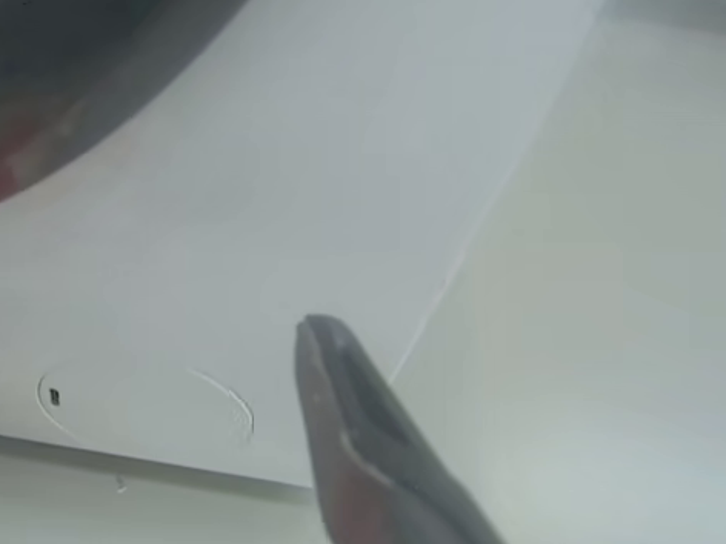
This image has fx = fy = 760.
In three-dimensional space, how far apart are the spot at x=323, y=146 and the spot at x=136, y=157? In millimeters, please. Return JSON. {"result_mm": 60}
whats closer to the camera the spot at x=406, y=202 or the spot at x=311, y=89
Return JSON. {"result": "spot at x=311, y=89"}
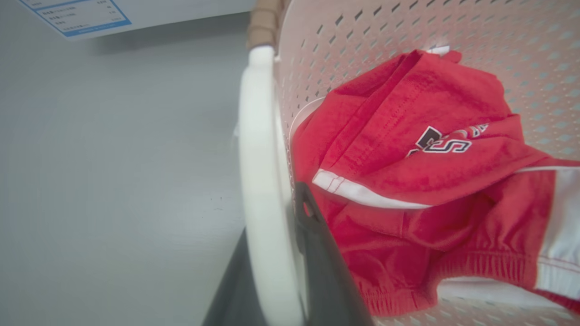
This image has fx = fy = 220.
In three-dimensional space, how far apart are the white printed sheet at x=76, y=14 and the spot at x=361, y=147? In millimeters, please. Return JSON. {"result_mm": 290}
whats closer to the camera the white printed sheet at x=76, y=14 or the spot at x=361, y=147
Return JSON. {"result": "spot at x=361, y=147"}
